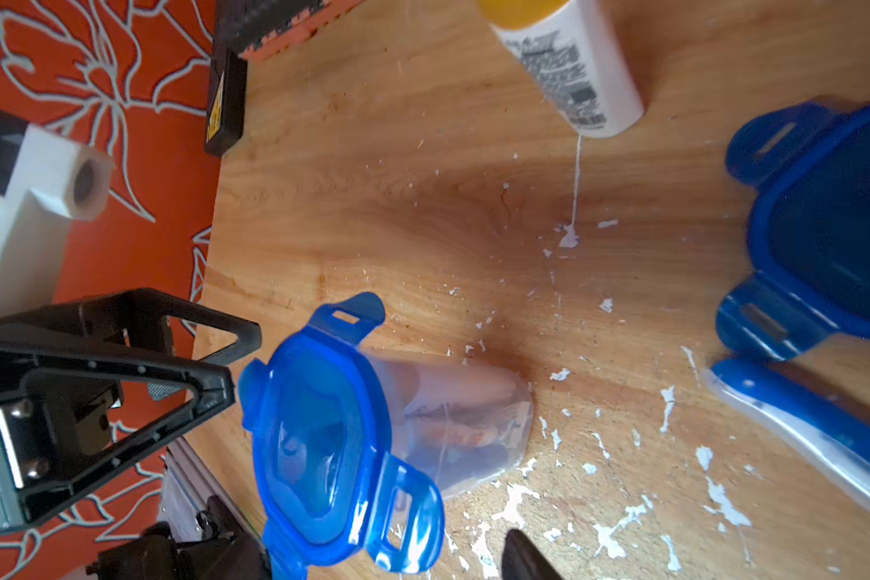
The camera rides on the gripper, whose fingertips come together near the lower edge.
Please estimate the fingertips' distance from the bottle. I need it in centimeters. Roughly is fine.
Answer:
18 cm.
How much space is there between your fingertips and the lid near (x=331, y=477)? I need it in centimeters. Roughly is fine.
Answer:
5 cm.
